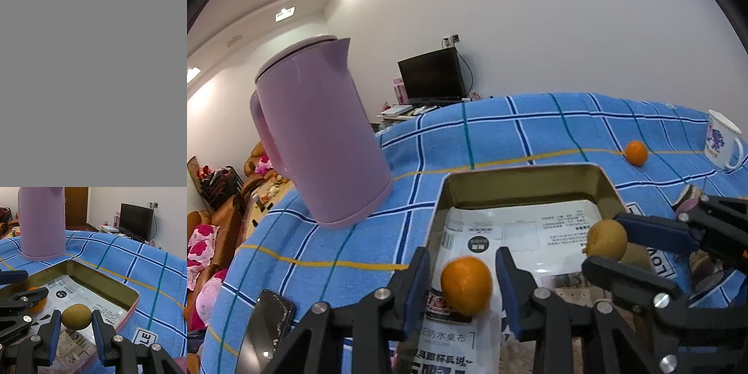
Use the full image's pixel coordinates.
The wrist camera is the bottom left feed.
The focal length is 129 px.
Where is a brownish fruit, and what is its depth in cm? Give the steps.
Location: (76, 319)
Endpoints: (76, 303), (76, 330)
Apparent span = 330 - 303 = 27 px
Real span ≈ 2.5 cm
Depth = focal length × real span / apparent span = 129 × 2.5 / 27 = 11.9 cm
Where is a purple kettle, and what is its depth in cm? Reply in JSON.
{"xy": [41, 228], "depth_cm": 29.5}
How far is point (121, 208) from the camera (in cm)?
184.6
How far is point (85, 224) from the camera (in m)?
4.198
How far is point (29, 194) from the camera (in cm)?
24.7
